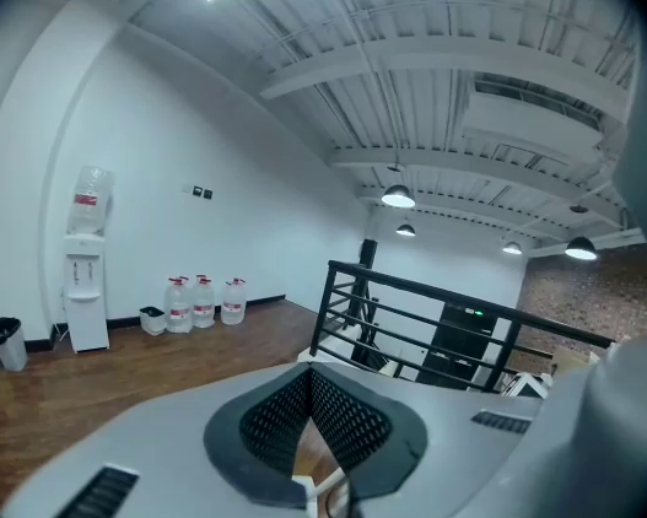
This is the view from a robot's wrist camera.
Taking depth into account, the point at <308, 172> and the point at <438, 222> are 3.96 metres apart.
As far as I can tell, the point at <386, 146> is 2.74 metres from the camera.
The distance between the lens and the point at <474, 214> is 3.43 metres.
Measured from the camera, the farther of the point at <448, 292> and the point at <308, 172> is the point at <308, 172>.
Of the point at <408, 302> and the point at <431, 192>, the one farther from the camera is the point at <408, 302>.
